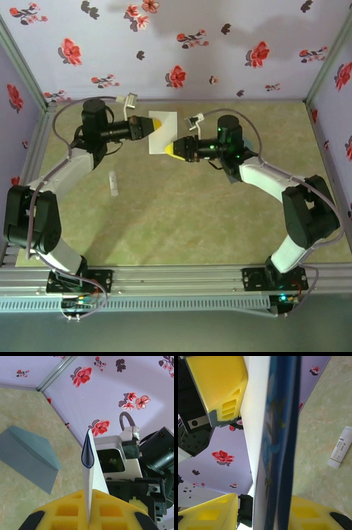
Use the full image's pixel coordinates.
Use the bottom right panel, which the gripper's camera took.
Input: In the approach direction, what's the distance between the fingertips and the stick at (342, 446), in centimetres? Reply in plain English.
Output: To be level with the stick at (342, 446), the gripper must still advance 21.4 centimetres.
